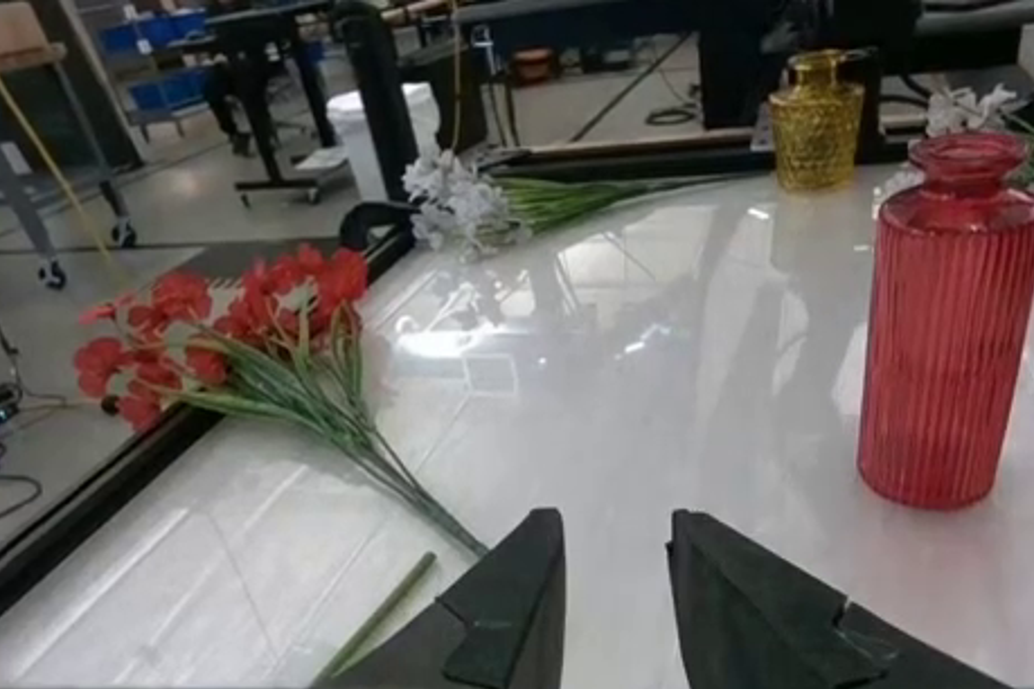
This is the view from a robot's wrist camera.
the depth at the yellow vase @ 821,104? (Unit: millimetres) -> Somewhere near 583 millimetres.
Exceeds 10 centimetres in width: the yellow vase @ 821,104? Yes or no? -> no
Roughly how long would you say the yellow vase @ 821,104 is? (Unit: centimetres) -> 10.5 centimetres, roughly.
